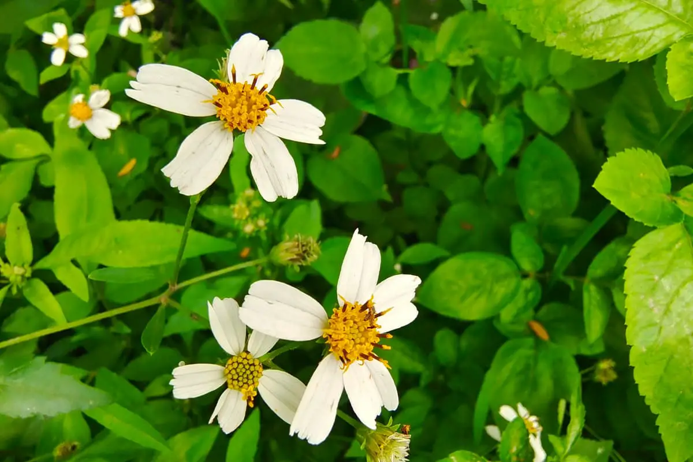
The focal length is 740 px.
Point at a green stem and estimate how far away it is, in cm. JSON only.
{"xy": [184, 237], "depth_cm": 12.2}
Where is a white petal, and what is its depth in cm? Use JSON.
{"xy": [173, 90], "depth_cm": 11.8}
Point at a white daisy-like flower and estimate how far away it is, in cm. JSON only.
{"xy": [340, 337], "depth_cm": 12.1}
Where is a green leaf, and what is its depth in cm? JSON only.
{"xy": [470, 286], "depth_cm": 15.3}
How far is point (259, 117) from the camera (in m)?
0.12
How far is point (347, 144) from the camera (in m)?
0.17
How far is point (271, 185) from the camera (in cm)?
12.2
